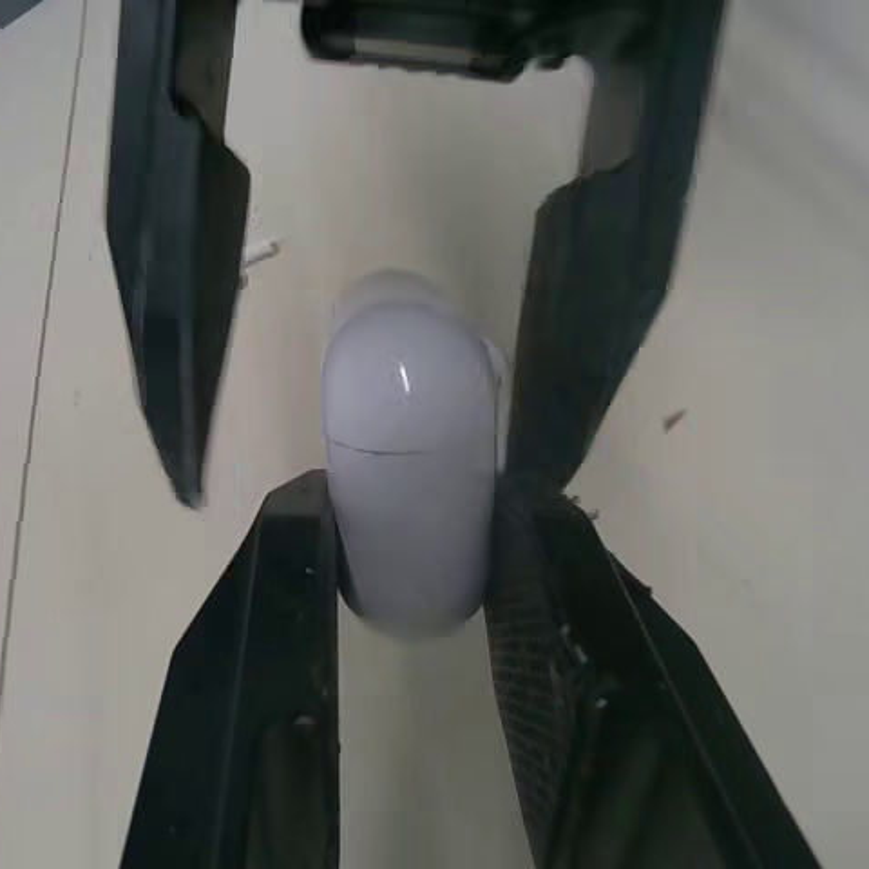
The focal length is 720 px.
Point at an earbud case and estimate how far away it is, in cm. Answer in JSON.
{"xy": [410, 451], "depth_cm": 7.7}
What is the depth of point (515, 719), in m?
0.075
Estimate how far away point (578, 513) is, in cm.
7.9
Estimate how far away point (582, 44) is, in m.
0.100
